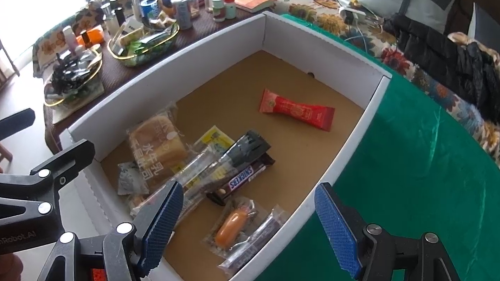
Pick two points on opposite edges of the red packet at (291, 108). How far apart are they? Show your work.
Actual size ≈ 13.6 cm
Endpoints: (260, 100), (332, 120)
Size in pixels = sqrt((332 - 260)^2 + (120 - 100)^2) = 75 px
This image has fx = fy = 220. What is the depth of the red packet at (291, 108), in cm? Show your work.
Distance = focal length * actual size / size in pixels = 220 * 13.6 / 75 = 39.9 cm
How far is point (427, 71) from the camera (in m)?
0.638
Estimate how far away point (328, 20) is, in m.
0.817
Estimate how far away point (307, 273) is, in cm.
23.6
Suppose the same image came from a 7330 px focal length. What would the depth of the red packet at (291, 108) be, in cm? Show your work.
Distance = focal length * actual size / size in pixels = 7330 * 13.6 / 75 = 1329.2 cm
